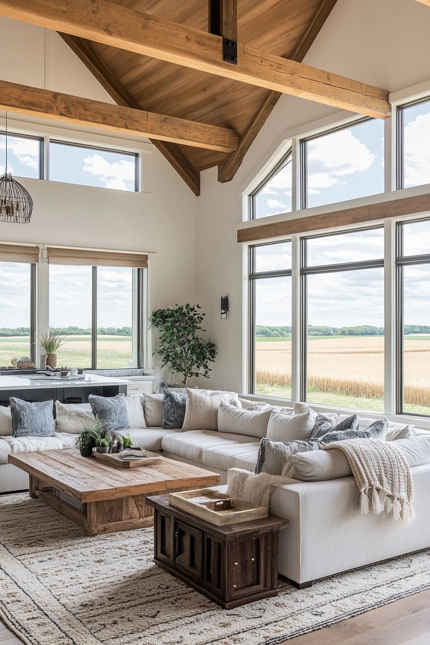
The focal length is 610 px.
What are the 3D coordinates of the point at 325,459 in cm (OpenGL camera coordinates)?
(68, -84, -372)

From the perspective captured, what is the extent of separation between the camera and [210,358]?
30.9 feet

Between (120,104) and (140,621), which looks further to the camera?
(120,104)

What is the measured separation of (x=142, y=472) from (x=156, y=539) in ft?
2.66

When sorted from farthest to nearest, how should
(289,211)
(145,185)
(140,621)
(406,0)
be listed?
(145,185), (289,211), (406,0), (140,621)

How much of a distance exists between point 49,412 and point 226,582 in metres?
3.42

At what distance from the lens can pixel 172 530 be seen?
12.1 ft

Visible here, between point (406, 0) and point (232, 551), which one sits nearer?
point (232, 551)

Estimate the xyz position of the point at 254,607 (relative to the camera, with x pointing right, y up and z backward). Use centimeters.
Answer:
(21, -152, -325)

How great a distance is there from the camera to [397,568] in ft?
12.6

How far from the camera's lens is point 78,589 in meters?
3.47

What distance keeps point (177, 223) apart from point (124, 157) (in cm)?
131

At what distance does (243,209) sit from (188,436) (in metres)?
3.91

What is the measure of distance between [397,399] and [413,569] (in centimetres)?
289

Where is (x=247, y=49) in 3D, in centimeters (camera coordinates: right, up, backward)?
(29, 240, -535)

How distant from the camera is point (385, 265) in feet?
21.7

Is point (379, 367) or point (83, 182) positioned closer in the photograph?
point (379, 367)

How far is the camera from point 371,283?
22.9 feet

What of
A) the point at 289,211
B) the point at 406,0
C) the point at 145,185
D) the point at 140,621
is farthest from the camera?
the point at 145,185

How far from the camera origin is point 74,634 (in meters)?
2.93

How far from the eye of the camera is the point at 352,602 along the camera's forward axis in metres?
3.32

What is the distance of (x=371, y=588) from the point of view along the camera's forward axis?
3521 mm

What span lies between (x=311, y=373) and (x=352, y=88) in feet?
11.3
